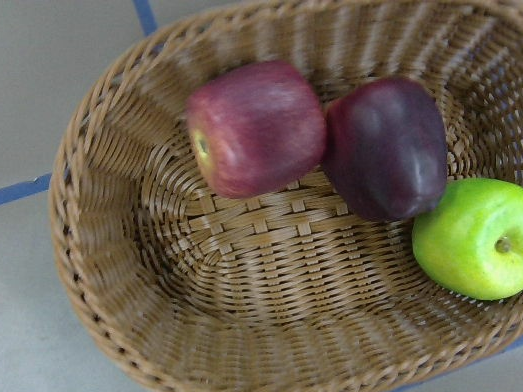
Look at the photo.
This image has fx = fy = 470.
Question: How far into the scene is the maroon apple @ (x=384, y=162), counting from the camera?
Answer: 9.9in.

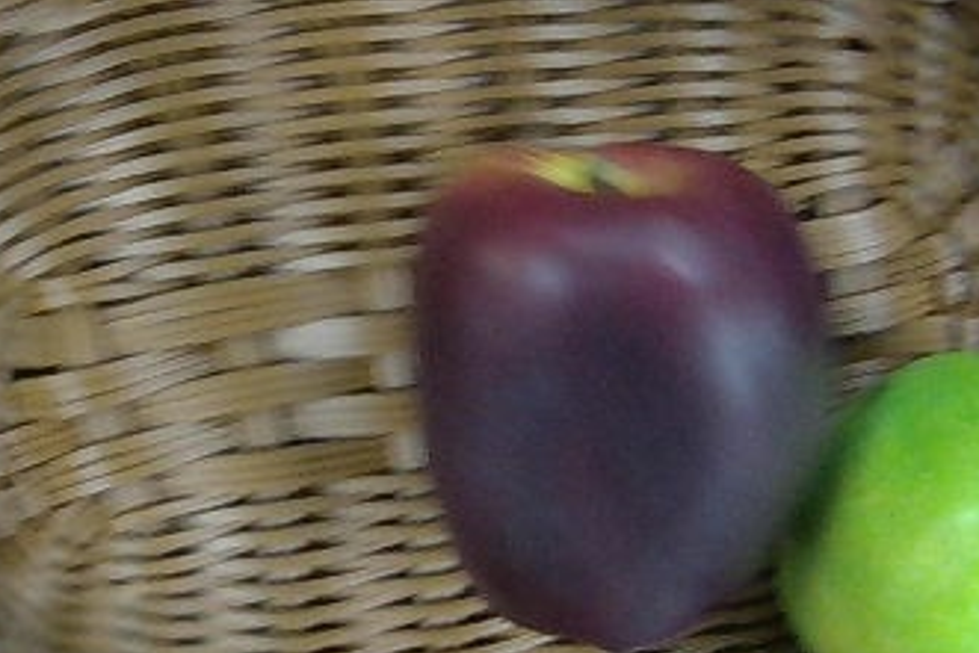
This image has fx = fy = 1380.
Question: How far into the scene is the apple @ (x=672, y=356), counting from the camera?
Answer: 8.9in.

